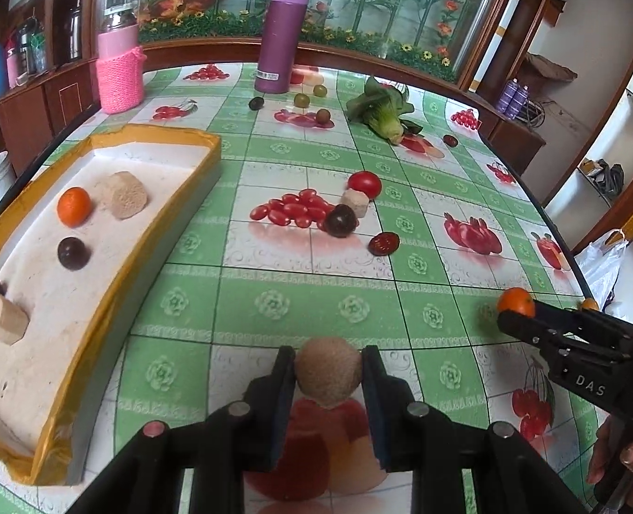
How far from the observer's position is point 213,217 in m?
0.230

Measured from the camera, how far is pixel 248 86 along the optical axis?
45.6 centimetres

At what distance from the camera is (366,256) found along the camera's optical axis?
0.237m

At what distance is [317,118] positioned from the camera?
15.00 inches

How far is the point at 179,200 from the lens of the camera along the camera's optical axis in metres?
0.180

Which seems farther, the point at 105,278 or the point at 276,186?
the point at 276,186

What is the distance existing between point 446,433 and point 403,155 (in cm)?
38.5

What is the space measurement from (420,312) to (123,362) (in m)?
0.216

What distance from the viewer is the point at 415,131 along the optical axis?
43.0cm

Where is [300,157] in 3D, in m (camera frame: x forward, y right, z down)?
(0.313, -0.019, -0.114)

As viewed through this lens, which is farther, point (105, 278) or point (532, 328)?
point (105, 278)

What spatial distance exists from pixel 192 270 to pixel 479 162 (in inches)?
20.31

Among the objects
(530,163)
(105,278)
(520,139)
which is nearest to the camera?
(105,278)

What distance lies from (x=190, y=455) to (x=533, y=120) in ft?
6.116

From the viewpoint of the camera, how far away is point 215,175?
0.817 feet

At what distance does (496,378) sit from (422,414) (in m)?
0.172

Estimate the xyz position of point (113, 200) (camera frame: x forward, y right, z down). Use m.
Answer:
(0.188, -0.165, -0.049)

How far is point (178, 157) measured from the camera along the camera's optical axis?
0.830ft

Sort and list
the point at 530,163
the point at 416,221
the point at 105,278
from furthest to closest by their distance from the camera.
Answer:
the point at 530,163 > the point at 416,221 > the point at 105,278

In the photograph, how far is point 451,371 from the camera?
18.2cm

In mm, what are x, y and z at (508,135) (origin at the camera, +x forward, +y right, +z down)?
(1163, 989, -663)

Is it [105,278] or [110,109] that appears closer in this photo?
[105,278]

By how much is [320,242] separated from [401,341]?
0.102 metres
